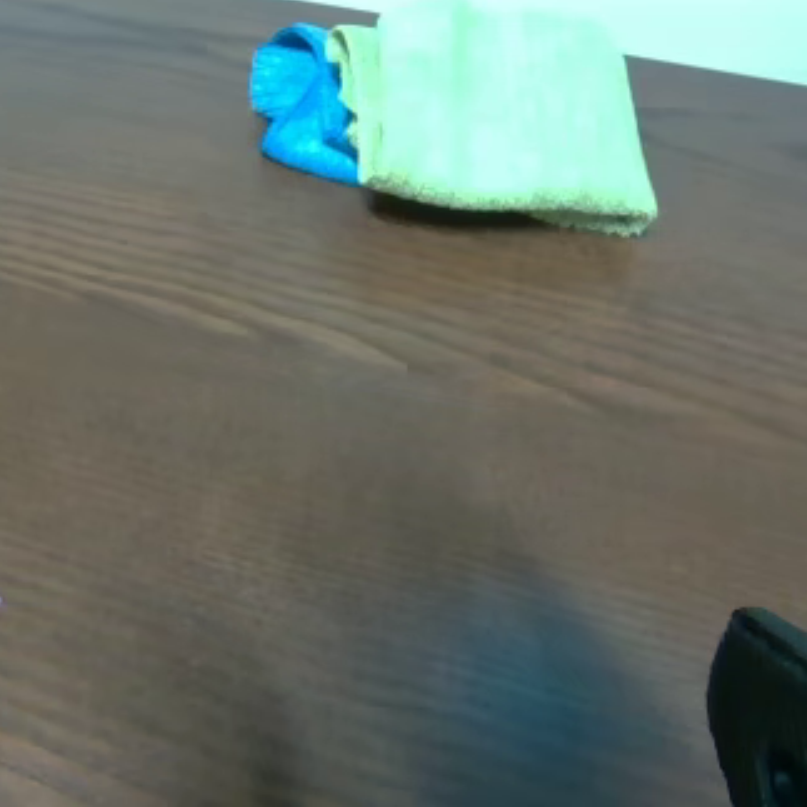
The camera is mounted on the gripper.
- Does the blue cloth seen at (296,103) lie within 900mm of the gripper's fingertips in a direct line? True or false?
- True.
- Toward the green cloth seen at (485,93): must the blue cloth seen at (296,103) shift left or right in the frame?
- Right.
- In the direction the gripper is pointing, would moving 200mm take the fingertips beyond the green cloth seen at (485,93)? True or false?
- False.
